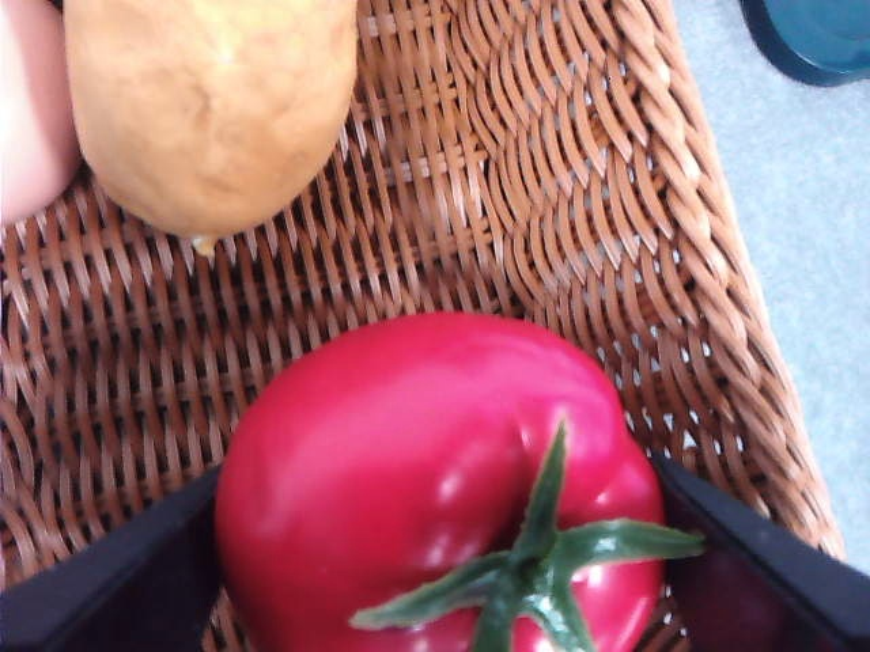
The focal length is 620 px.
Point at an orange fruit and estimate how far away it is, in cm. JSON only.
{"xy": [204, 95], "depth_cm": 11.2}
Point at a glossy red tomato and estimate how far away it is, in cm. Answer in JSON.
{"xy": [409, 448], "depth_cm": 8.5}
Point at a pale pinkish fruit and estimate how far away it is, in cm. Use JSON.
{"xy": [26, 109], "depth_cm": 13.1}
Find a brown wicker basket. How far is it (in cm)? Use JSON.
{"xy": [543, 178], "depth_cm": 15.6}
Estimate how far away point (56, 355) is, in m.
0.16
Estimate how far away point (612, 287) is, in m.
0.14
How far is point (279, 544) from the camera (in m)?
0.09
